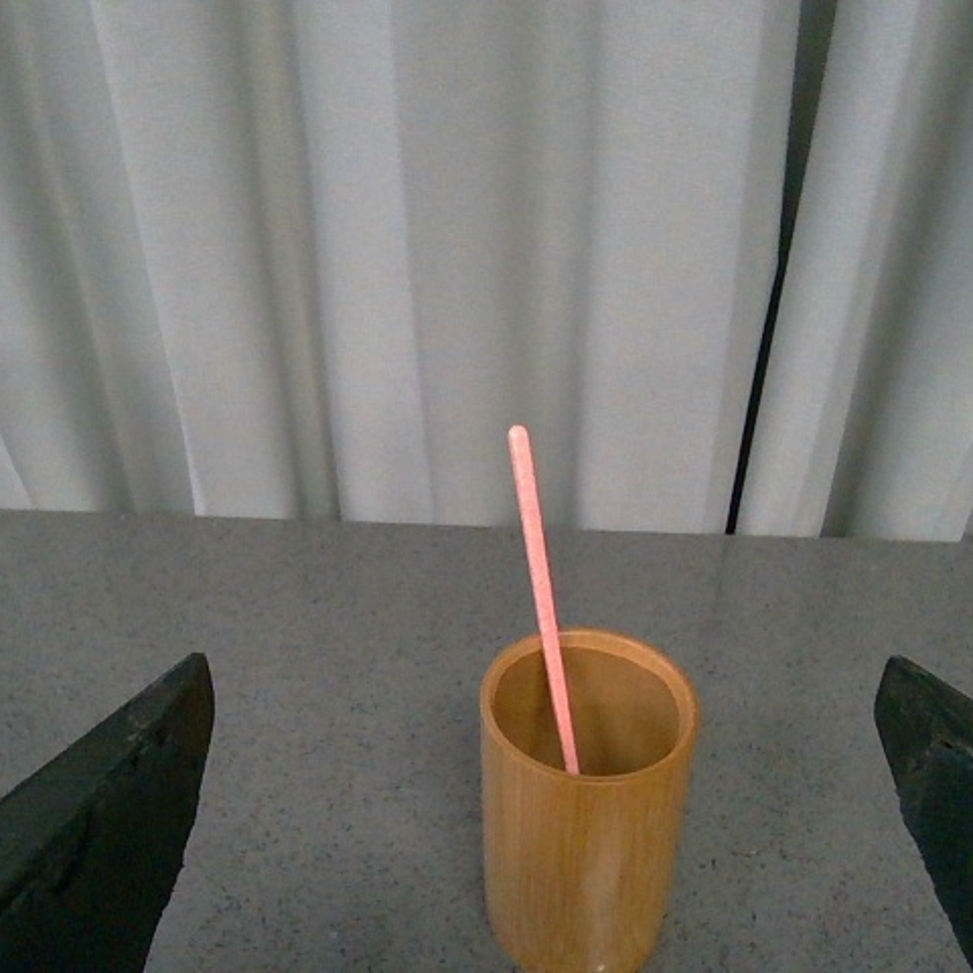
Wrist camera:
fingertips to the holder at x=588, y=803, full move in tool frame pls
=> right 0.035 metres; down 0.160 metres; forward 0.111 metres
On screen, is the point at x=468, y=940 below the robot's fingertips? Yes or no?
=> yes
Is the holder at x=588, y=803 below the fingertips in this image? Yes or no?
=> yes
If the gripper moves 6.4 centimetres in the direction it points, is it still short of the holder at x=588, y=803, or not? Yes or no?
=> yes
